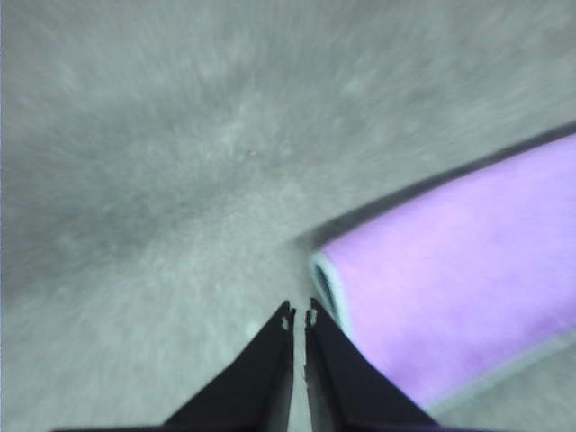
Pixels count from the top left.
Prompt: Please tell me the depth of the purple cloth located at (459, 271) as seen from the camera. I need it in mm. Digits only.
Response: 237

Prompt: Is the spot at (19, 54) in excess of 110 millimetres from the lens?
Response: Yes.

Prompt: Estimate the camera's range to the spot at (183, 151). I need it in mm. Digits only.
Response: 213

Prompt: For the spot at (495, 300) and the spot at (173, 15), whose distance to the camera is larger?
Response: spot at (495, 300)

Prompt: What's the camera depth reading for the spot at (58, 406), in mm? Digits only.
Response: 202

